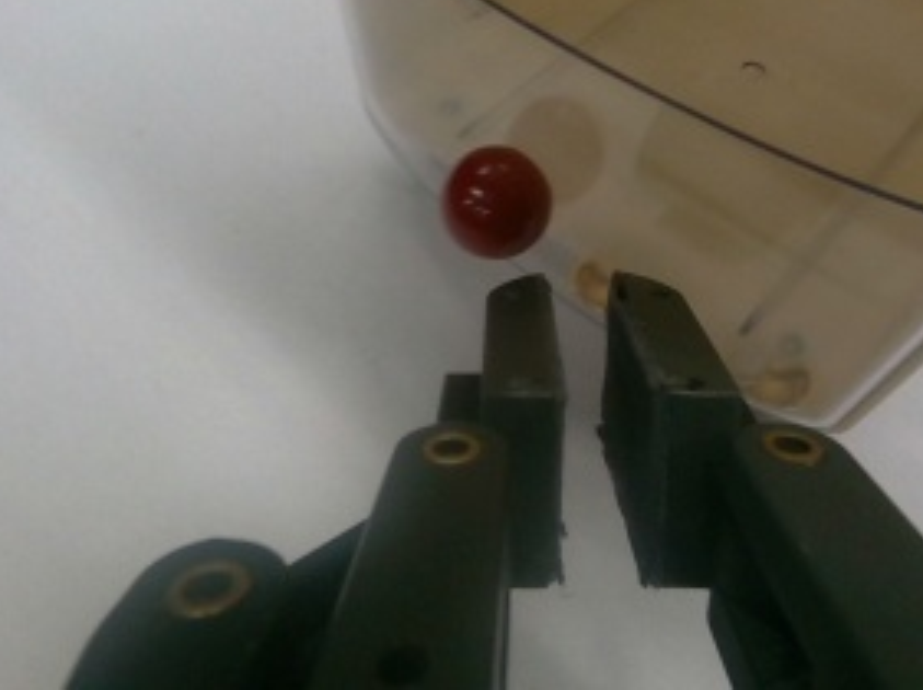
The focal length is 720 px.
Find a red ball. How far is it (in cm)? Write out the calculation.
Location: (497, 198)
Opposite edges: (445, 202), (550, 202)
Size in the image = 550 - 445 = 105 px
Physical size ≈ 1.6 cm
Distance from the camera = focal length × physical size / size in the image = 720 × 1.6 / 105 = 11.0 cm
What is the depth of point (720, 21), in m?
0.184
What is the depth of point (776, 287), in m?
0.144
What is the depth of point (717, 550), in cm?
7.4
